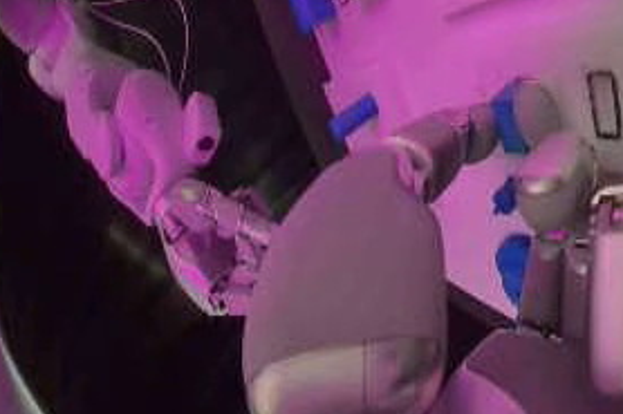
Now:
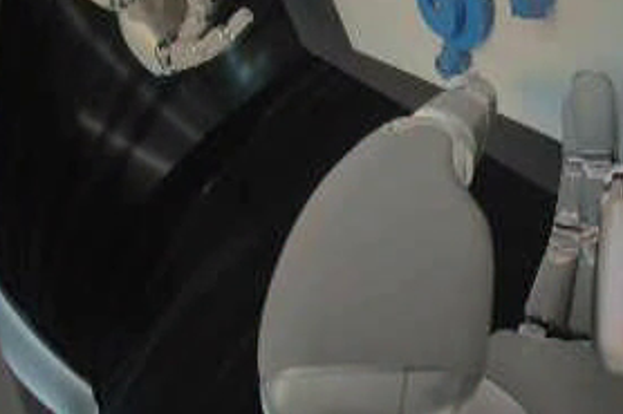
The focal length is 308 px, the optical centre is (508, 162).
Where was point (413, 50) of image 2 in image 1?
[479, 289]
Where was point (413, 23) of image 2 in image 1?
[482, 274]
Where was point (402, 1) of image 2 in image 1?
[471, 257]
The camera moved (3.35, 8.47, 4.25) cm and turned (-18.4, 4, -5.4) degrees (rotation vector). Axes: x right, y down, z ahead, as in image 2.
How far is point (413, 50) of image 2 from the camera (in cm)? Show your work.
Same point in image 1: (479, 289)
Lens distortion: too large to triangulate
Depth by eye ≈ 27.8 cm
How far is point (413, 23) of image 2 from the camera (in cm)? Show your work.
Same point in image 1: (482, 274)
Lens distortion: too large to triangulate
Depth by eye ≈ 24.8 cm
